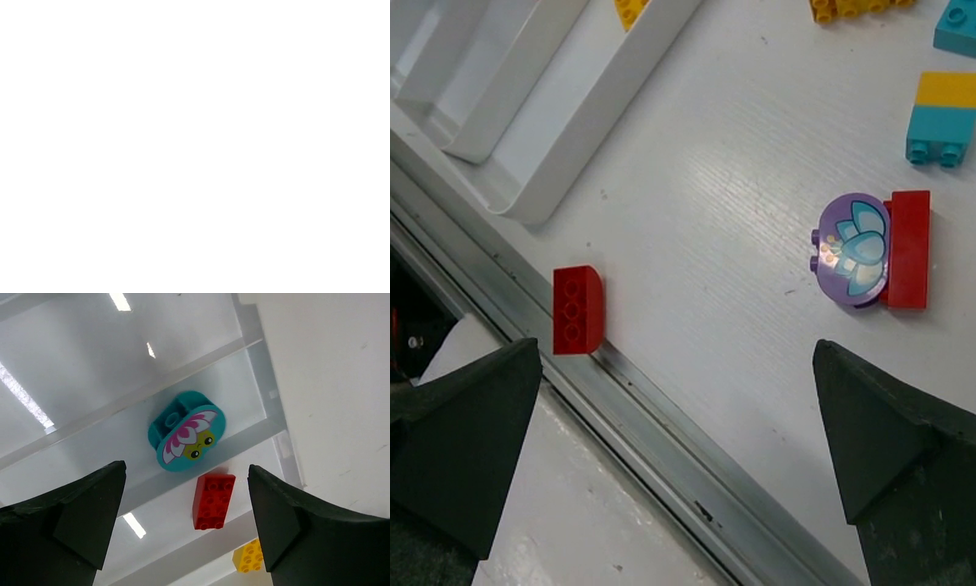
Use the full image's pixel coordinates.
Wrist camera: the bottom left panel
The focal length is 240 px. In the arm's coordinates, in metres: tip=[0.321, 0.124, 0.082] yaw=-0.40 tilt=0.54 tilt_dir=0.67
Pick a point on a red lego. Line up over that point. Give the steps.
Red lego: at (213, 501)
Where the gripper would land: (173, 444)
Gap right in the image ≈ 0.040 m
Gap up in the image ≈ -0.071 m
Image right, in the arm's axes = (cos(yaw), sin(yaw)) = (cos(-0.40), sin(-0.40)) = (0.921, -0.389)
Image up, in the arm's axes = (-sin(yaw), cos(yaw)) = (0.389, 0.921)
Move = gap right * image right + gap up * image up = 0.040 * (0.921, -0.389) + (-0.071) * (0.389, 0.921) = (0.009, -0.081) m
Goal = tip + move = (0.321, 0.124) + (0.009, -0.081) = (0.330, 0.043) m
Length of the move = sqrt(0.009^2 + (-0.081)^2) = 0.081 m
Lined up already (within 0.02 m)? 0.081 >= 0.02, so no
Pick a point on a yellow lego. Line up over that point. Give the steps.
Yellow lego: at (250, 556)
Where the gripper would land: (173, 444)
Gap right in the image ≈ 0.092 m
Gap up in the image ≈ -0.167 m
Image right, in the arm's axes = (cos(yaw), sin(yaw)) = (cos(-0.40), sin(-0.40)) = (0.921, -0.389)
Image up, in the arm's axes = (-sin(yaw), cos(yaw)) = (0.389, 0.921)
Move = gap right * image right + gap up * image up = 0.092 * (0.921, -0.389) + (-0.167) * (0.389, 0.921) = (0.020, -0.190) m
Goal = tip + move = (0.321, 0.124) + (0.020, -0.190) = (0.341, -0.066) m
Length of the move = sqrt(0.020^2 + (-0.190)^2) = 0.191 m
Lined up already (within 0.02 m)? 0.191 >= 0.02, so no
